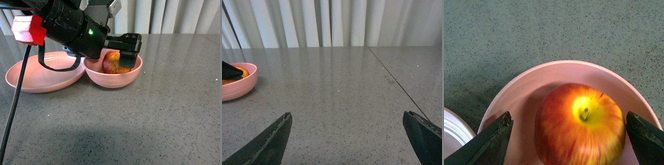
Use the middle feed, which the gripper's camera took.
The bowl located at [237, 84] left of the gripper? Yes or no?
yes

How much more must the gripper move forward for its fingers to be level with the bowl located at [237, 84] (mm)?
171mm

